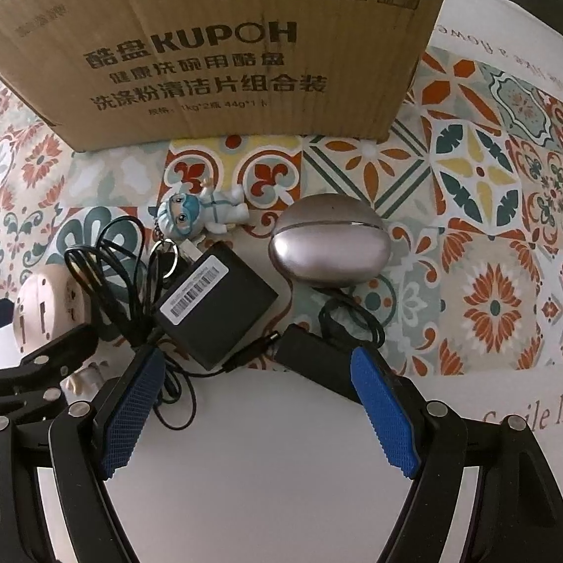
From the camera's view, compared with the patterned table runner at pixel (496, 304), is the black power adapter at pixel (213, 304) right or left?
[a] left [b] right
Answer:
a
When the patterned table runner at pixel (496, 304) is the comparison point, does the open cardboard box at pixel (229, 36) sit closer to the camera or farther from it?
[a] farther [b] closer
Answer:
b
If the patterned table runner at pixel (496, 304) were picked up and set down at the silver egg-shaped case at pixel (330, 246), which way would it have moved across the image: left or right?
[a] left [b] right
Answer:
a
